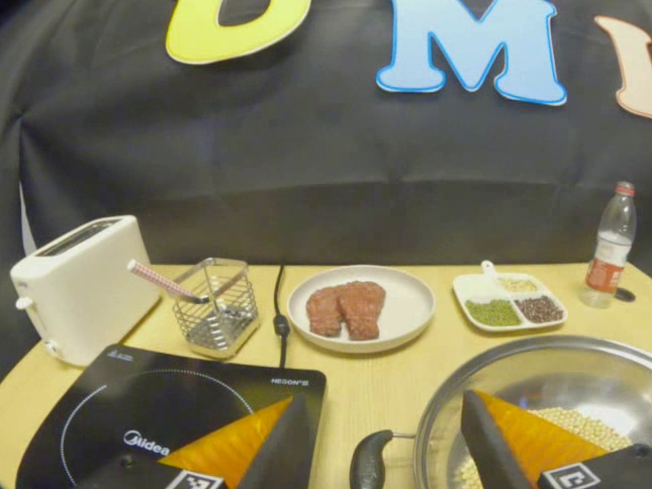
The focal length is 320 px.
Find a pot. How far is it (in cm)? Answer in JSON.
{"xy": [591, 376], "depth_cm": 26.5}
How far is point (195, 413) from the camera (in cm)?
22.4
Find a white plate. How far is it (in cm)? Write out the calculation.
Position in the image: (411, 303)
Endpoints: (286, 309), (434, 309)
Span in the image = 434 - 286 = 148 px
Real span ≈ 21.8 cm
Distance from the camera = focal length * real span / span in the image = 320 * 21.8 / 148 = 47.1 cm
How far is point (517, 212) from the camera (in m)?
0.585
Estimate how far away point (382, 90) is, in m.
0.490
